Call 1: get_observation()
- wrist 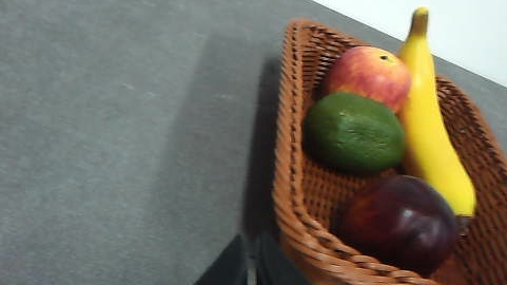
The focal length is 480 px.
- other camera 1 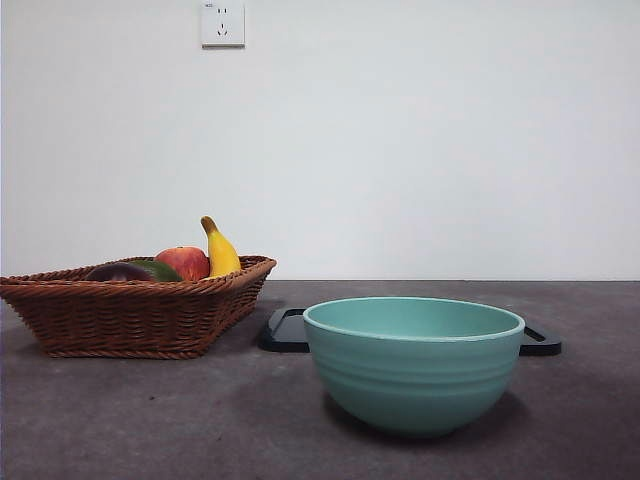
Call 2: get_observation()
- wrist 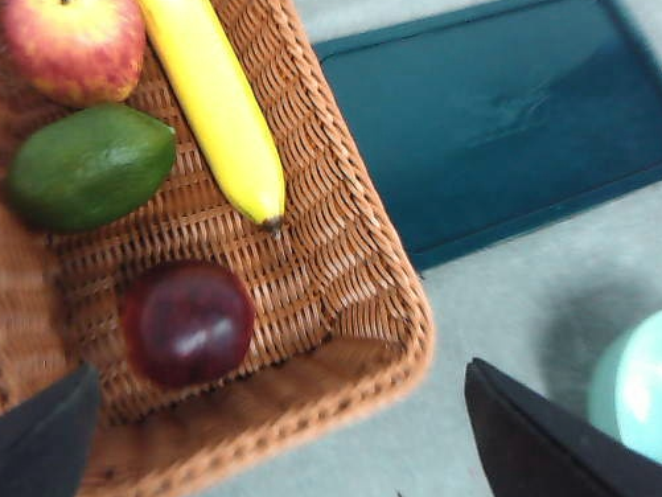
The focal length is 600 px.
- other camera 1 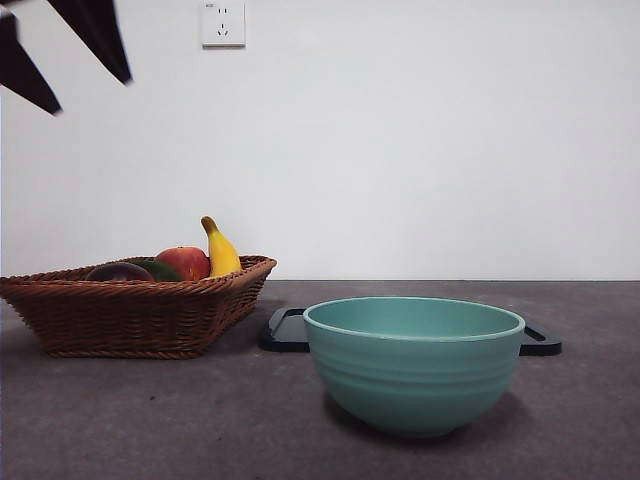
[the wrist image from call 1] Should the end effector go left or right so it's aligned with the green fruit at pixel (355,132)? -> Confirmed: right.
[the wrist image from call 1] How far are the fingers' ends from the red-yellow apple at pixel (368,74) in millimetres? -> Close to 286 millimetres.
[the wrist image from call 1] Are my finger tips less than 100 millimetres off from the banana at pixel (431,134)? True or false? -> false
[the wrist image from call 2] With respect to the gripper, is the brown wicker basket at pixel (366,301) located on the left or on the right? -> Right, that's it.
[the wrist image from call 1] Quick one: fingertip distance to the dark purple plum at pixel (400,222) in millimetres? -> 162 millimetres from the fingertips.
